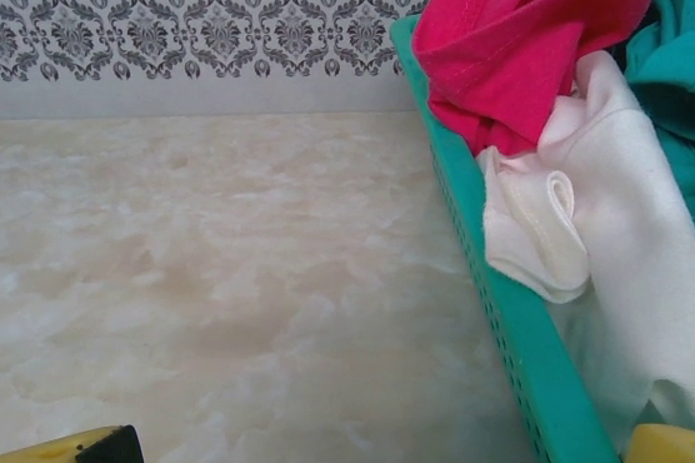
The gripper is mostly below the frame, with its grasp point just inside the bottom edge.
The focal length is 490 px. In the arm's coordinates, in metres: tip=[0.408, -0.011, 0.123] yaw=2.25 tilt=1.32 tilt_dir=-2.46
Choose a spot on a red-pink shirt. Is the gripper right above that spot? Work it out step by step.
Red-pink shirt: at (533, 36)
Where the gripper would land: below the picture
Error right in the picture ≈ 0.048 m
Error up in the picture ≈ 0.120 m
Picture right, in the arm's axes = (cos(yaw), sin(yaw)) = (cos(2.25), sin(2.25)) = (-0.628, 0.778)
Picture up, in the arm's axes = (-sin(yaw), cos(yaw)) = (-0.778, -0.628)
Move = error right × picture right + error up × picture up = 0.048 × (-0.628, 0.778) + 0.120 × (-0.778, -0.628) = (-0.124, -0.038) m
New position = tip + move = (0.408, -0.011) + (-0.124, -0.038) = (0.284, -0.049) m
Distance to move = √((-0.124)² + (-0.038)²) = 0.130 m
Lined up (within 0.02 m)? 0.130 ≥ 0.02, so no
